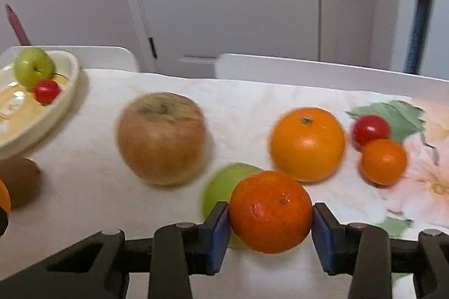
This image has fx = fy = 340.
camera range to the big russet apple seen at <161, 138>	22.3 cm
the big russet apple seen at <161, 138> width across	7.0 cm
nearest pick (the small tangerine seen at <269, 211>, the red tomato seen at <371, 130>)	The small tangerine
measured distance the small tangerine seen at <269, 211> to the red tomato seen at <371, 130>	16.1 cm
